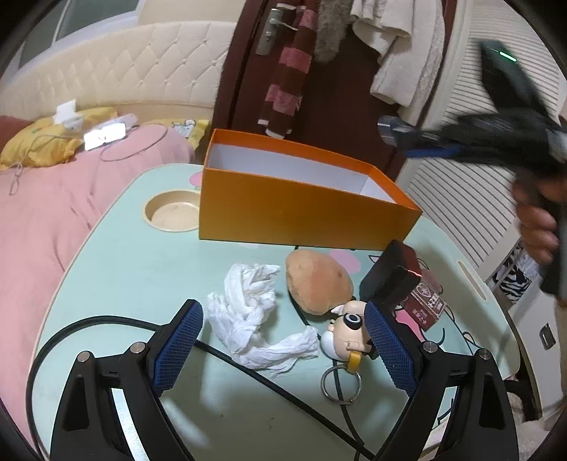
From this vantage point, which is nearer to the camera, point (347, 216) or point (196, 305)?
point (196, 305)

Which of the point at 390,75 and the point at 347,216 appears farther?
the point at 390,75

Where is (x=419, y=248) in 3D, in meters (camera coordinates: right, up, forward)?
(0.212, -0.013, 0.293)

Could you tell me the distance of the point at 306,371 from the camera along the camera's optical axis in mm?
119

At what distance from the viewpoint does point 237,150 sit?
25.4 cm

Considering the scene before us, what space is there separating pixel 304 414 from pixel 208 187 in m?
0.163

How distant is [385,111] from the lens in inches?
26.46

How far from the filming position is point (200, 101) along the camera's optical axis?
0.615 m

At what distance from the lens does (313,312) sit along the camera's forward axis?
140 mm

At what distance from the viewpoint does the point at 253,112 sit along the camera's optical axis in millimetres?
671

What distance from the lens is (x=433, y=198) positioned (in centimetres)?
68.0

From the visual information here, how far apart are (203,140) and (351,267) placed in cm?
69.8

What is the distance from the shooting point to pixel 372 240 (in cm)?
23.1

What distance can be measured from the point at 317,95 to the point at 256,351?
0.783 meters

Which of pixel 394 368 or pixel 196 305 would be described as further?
pixel 196 305

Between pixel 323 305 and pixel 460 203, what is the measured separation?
28.77 inches

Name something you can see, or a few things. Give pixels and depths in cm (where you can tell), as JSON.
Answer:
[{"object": "black rectangular case", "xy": [390, 280], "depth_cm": 13.9}, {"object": "crumpled white tissue", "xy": [255, 319], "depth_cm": 10.6}, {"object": "brown potato", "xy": [316, 281], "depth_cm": 14.3}, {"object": "metal ring", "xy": [324, 392]}, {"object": "dark red printed packet", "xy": [427, 305], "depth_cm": 16.6}, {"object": "pale green lap table", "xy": [141, 255], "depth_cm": 15.0}]

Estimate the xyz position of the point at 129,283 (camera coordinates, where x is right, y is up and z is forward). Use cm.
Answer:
(-11.1, -3.1, 12.7)
